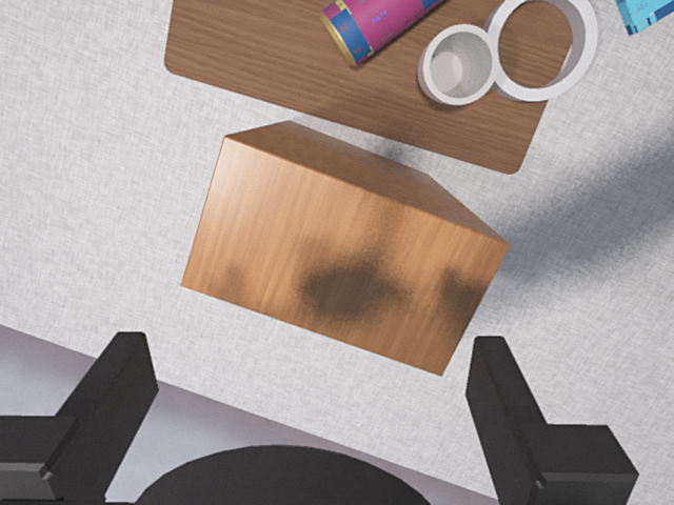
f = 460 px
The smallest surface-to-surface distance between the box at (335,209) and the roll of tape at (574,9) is 10 cm.
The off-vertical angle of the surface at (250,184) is 90°.
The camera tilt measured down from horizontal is 72°.
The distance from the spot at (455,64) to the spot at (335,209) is 27 cm.
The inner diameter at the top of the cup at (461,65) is 5 cm.
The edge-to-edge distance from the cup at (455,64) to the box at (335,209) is 6 cm.
